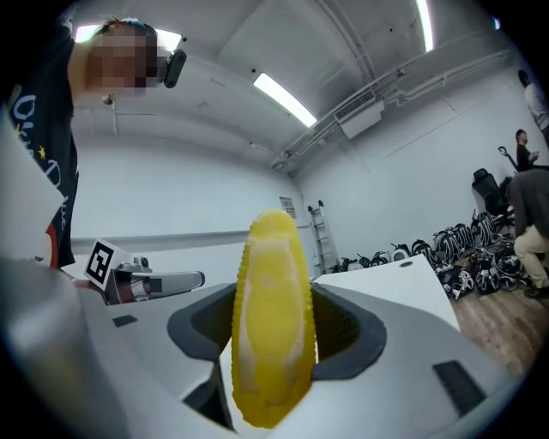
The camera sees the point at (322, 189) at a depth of 3.15 m.
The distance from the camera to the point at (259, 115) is 2.00 m.
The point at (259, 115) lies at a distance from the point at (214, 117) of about 0.81 m.
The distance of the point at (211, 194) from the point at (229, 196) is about 0.30 m.
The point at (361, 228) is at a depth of 2.48 m.
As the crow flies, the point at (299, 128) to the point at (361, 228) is 2.56 m.
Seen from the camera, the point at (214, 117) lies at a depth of 1.77 m.
